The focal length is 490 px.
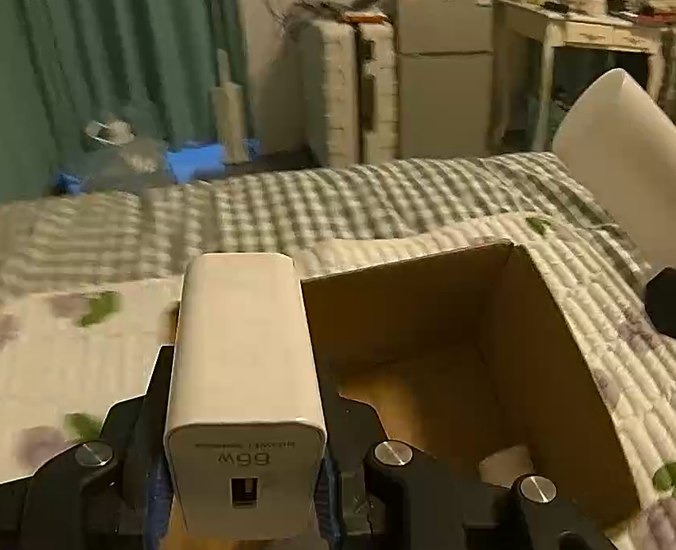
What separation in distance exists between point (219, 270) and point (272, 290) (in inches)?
0.54

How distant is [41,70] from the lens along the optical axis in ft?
5.40

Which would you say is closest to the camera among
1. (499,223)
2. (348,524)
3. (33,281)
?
(348,524)

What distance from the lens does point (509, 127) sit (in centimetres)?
213.1

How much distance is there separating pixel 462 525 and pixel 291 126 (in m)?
2.19

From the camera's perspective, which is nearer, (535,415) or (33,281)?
(535,415)

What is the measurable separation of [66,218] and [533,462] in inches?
19.02

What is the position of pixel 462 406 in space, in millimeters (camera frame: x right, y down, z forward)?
(92, 94, 340)

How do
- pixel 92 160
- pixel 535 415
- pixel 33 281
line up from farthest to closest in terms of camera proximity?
pixel 92 160, pixel 33 281, pixel 535 415

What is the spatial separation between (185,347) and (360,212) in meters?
0.41

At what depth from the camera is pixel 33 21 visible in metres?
1.52

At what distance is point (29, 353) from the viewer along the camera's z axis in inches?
12.77

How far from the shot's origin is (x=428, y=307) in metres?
0.32

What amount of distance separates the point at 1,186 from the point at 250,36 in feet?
3.81

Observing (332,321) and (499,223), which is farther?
(499,223)

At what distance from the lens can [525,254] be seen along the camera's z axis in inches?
11.46

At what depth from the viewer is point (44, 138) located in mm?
1742

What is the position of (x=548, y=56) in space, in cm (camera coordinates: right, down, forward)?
(86.6, -81.5, 167.2)

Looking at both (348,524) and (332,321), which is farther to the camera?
(332,321)

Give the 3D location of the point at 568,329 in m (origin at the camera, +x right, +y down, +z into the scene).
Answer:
(0.131, 0.032, 0.255)

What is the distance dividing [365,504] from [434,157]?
1.94 m

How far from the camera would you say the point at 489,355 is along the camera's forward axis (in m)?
0.35

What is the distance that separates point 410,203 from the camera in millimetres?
500
